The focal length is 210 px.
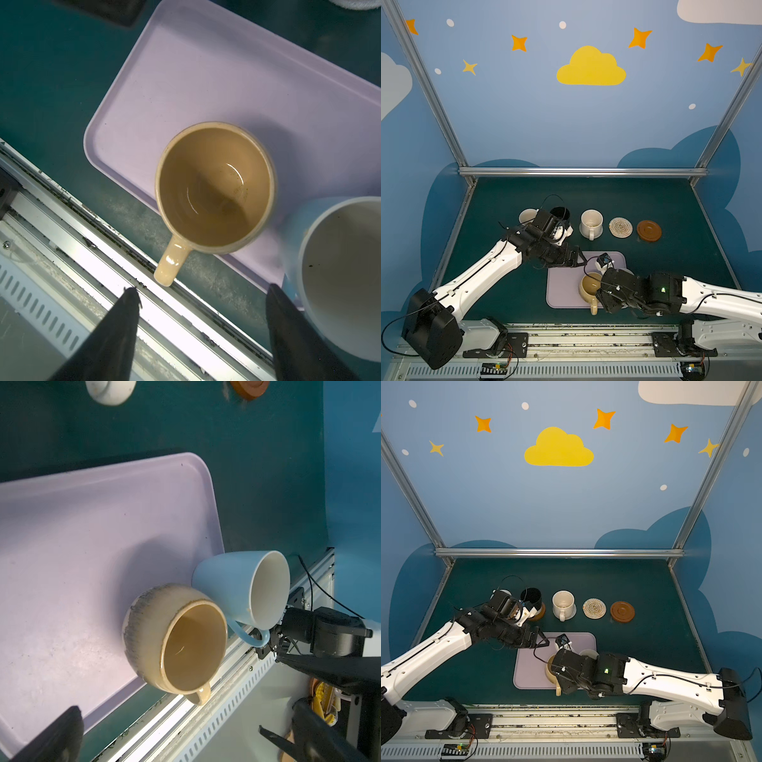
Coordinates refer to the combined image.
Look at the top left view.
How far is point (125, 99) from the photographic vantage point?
258mm

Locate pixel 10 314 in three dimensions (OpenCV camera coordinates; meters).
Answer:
(-0.219, 0.140, 0.278)

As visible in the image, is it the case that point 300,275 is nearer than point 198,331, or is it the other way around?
point 300,275

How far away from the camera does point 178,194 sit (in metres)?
0.183

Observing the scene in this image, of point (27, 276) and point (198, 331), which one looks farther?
point (27, 276)

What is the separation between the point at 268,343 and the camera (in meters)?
0.229

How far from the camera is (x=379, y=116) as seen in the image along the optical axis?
0.689ft

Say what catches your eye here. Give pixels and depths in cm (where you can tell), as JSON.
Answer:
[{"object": "light blue mug", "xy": [379, 280]}, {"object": "mustard mug", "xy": [214, 188], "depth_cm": 22.7}]

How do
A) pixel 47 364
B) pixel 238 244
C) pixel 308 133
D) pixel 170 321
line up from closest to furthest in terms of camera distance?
1. pixel 238 244
2. pixel 308 133
3. pixel 170 321
4. pixel 47 364

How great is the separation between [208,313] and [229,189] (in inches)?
5.04

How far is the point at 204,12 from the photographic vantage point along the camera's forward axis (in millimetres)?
242

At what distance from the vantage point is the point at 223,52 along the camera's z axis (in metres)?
0.238

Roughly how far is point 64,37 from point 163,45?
0.140 meters

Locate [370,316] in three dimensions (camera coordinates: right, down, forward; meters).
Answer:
(0.122, 0.079, 0.145)

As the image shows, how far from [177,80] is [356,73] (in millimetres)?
196

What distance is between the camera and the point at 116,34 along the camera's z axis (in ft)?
0.871

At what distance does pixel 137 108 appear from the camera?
0.838 feet

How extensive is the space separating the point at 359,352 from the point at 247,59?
253 mm
